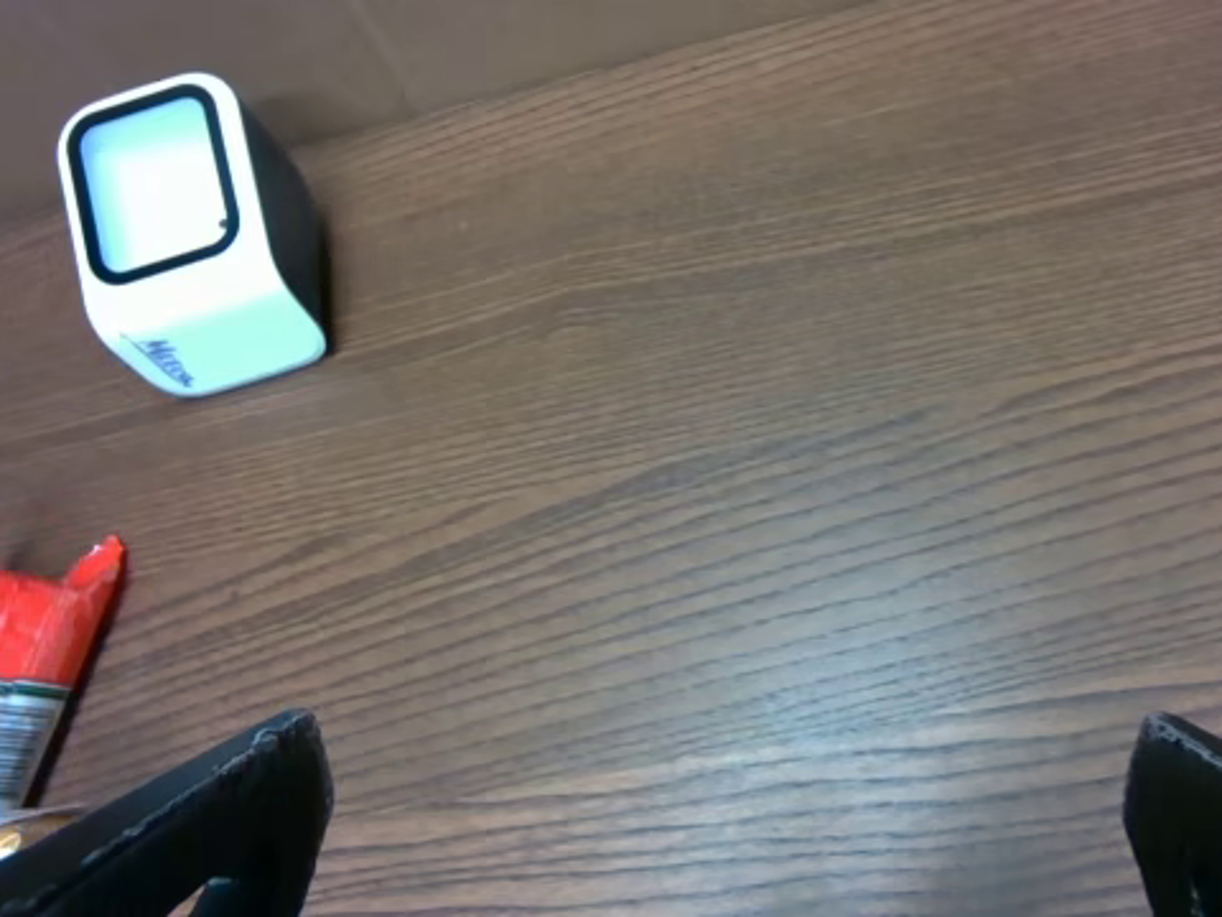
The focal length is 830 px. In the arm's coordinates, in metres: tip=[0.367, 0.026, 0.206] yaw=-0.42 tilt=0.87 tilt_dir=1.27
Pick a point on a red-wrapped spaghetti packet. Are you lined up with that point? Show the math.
Red-wrapped spaghetti packet: pixel (8, 625)
Going straight down, the gripper lands at: (814, 809)
Gap right in the picture: about -0.324 m
Gap up in the picture: about 0.067 m
Picture right, in the arm's axes = (cos(yaw), sin(yaw)) = (cos(-0.42), sin(-0.42)) = (0.913, -0.408)
Picture up, in the arm's axes = (-sin(yaw), cos(yaw)) = (0.408, 0.913)
Move = gap right * picture right + gap up * picture up = -0.324 * (0.913, -0.408) + 0.067 * (0.408, 0.913) = (-0.268, 0.193) m
New position = tip + move = (0.367, 0.026) + (-0.268, 0.193) = (0.099, 0.219) m
Distance to move = sqrt((-0.268)^2 + 0.193^2) = 0.330 m
Lined up (within 0.02 m)? 0.330 >= 0.02, so no
